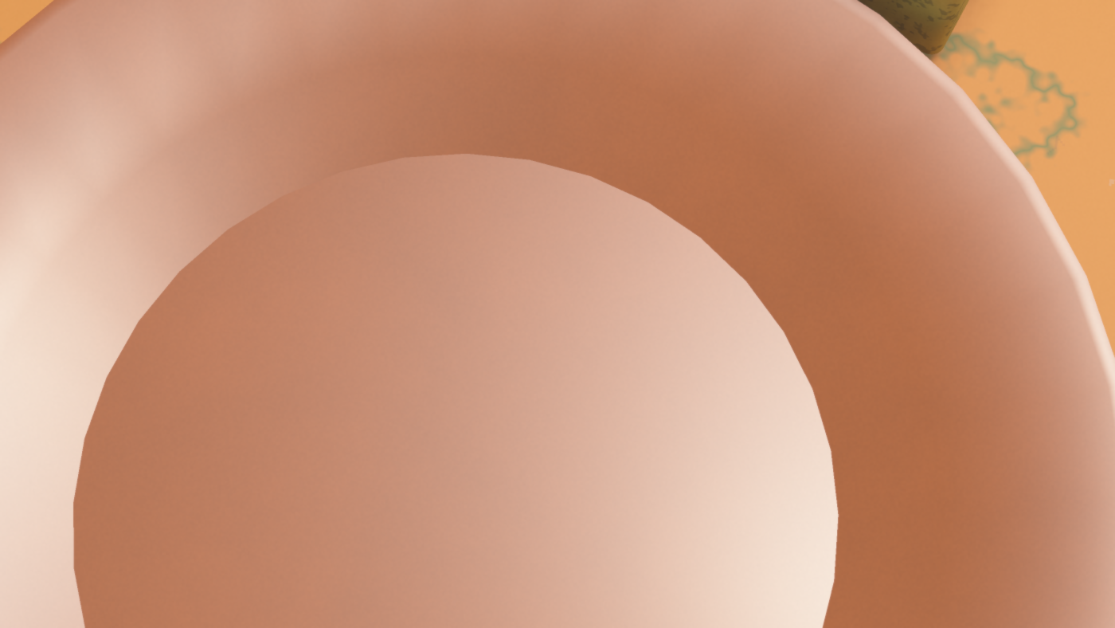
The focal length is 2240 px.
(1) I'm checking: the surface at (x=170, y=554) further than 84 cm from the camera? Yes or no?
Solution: No.
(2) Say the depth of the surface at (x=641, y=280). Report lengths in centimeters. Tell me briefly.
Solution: Approximately 43.7 cm.
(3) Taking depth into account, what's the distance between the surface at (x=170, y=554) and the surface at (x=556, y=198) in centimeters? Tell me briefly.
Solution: Around 10.2 cm.
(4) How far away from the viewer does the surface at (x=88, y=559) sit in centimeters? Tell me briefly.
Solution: Approximately 41.9 cm.
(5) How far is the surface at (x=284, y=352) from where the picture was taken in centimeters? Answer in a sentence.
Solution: It's 43.2 cm away.
